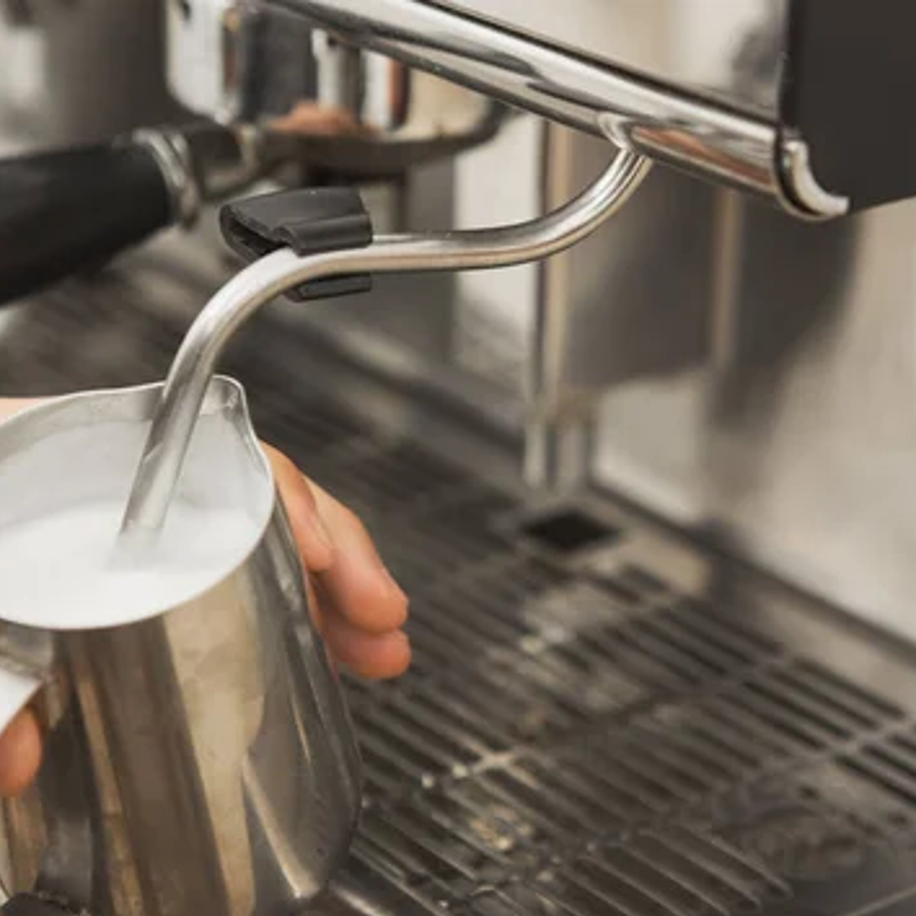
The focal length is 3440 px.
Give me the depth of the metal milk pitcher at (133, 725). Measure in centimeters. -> 83.2 cm
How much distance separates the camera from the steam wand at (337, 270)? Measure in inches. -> 33.3 in
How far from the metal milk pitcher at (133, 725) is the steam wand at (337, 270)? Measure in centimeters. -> 12.2 cm
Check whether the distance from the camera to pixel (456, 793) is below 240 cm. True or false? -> True
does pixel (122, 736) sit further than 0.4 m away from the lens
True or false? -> True
